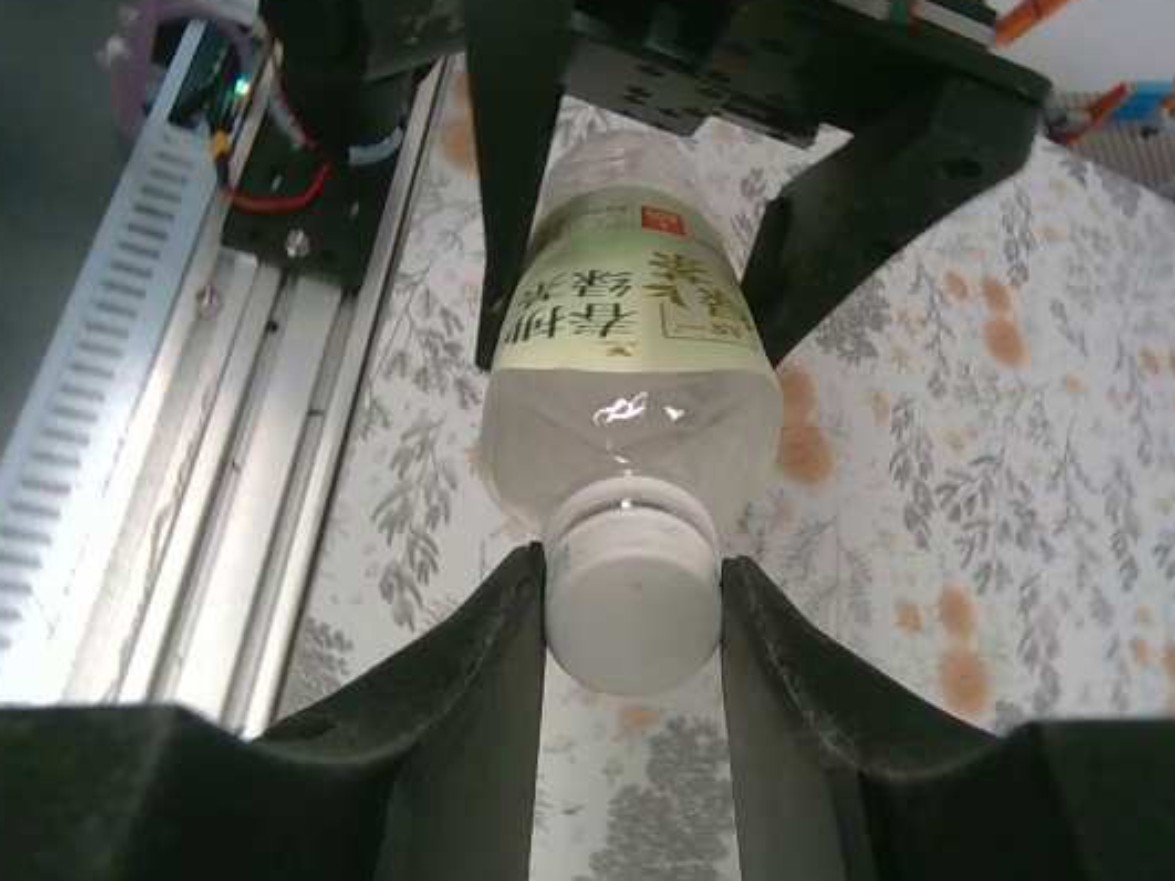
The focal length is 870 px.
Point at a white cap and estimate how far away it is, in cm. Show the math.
Position in the image: (633, 550)
Edges: (632, 477), (632, 696)
Size in pixels = 696 − 477 = 219 px
True size ≈ 3.7 cm
Depth = focal length × true size / size in pixels = 870 × 3.7 / 219 = 14.7 cm
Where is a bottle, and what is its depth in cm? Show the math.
Position in the image: (629, 430)
Edges: (491, 373), (774, 455)
Size in pixels = √((774 − 491)² + (455 − 373)²) = 295 px
True size ≈ 6.1 cm
Depth = focal length × true size / size in pixels = 870 × 6.1 / 295 = 18.0 cm
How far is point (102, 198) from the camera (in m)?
0.415
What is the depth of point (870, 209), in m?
0.186
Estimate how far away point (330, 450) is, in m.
0.421
